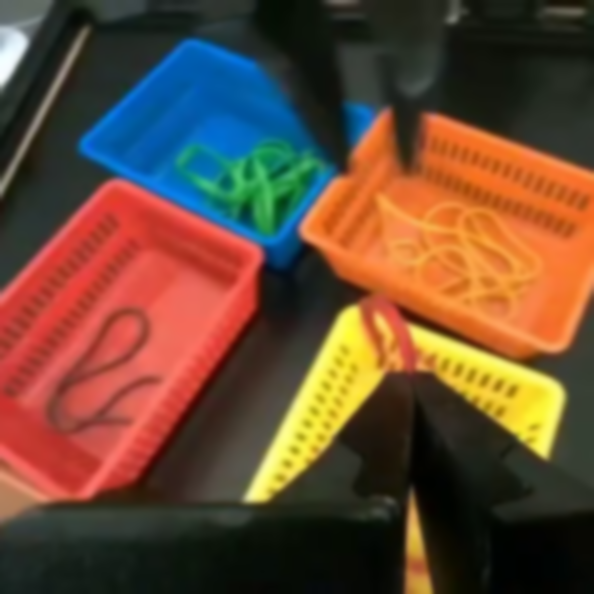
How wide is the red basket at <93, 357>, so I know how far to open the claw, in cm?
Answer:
15.4 cm.
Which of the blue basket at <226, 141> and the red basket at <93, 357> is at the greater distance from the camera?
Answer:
The blue basket.
